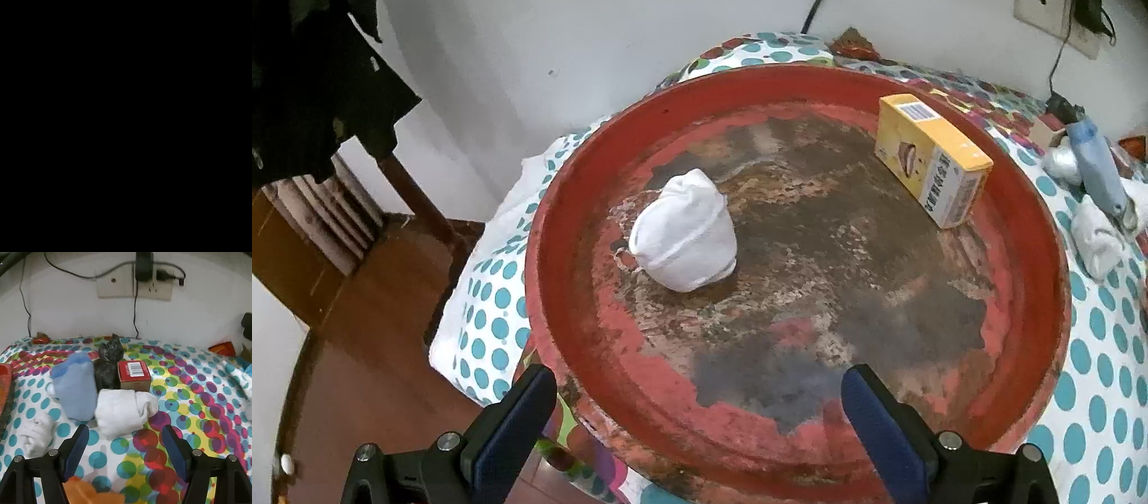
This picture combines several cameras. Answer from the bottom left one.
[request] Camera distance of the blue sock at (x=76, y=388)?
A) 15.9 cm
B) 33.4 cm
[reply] A)
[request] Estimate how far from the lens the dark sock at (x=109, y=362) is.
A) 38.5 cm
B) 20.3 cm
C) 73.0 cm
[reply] B)
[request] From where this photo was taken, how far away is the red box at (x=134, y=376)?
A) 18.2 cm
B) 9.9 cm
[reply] A)
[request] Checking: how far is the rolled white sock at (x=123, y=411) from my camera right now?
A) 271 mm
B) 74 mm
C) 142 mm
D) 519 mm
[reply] C)
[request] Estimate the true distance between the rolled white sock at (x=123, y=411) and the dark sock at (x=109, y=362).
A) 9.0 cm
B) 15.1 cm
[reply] A)
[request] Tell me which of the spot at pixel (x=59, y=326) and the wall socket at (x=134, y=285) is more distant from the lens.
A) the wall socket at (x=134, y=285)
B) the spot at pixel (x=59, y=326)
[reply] B)
